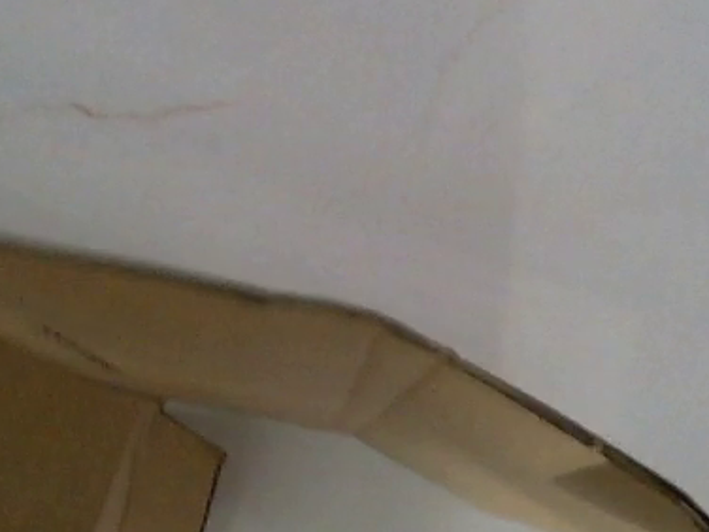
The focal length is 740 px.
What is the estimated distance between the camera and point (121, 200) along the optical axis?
0.233m

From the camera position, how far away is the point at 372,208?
0.233 metres

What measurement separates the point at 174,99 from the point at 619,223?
146mm

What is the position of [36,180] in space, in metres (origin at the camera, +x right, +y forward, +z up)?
(-0.099, 0.233, 0.027)

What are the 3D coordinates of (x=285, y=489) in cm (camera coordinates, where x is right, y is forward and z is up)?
(-2.1, 22.2, -6.8)

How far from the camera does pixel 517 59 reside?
0.240m

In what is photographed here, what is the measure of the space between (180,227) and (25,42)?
0.078 m

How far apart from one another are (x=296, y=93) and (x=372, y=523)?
5.34 inches

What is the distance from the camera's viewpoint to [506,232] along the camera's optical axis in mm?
233

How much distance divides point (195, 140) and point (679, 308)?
0.528 feet

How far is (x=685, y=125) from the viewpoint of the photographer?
23.8 cm

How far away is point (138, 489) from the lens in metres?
0.219

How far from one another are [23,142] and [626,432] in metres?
0.209

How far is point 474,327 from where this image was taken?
0.229 m

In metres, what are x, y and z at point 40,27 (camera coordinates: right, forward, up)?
(-0.100, 0.239, 0.076)

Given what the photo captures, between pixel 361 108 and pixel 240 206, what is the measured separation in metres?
0.049

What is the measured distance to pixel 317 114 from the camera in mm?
237

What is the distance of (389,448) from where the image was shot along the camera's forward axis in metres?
0.218
